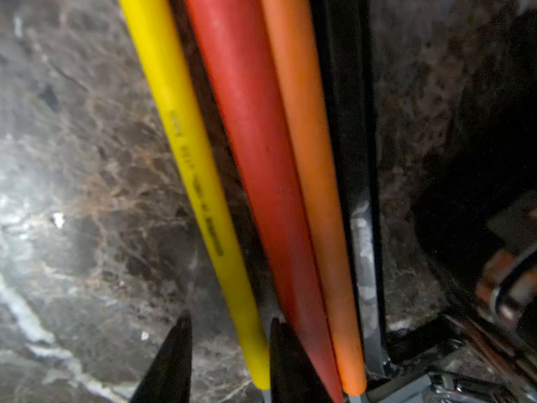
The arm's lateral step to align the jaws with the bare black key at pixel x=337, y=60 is 0.023 m to the right.
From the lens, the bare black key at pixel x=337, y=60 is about 0.063 m away.
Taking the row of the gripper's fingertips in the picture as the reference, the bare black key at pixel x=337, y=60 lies above it.
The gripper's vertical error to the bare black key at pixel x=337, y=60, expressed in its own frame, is 0.079 m up.
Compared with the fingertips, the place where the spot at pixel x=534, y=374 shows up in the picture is lower.
